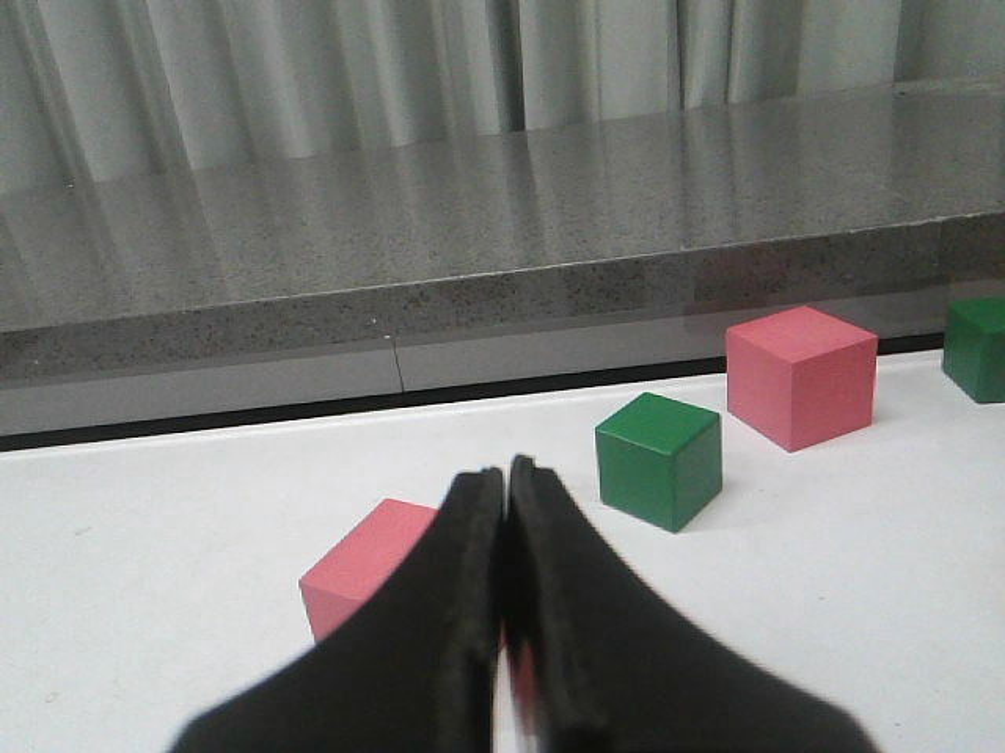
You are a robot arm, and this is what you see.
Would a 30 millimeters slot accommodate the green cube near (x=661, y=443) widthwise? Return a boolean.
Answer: false
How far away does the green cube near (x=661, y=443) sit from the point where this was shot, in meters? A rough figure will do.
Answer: I'd estimate 0.39 meters.
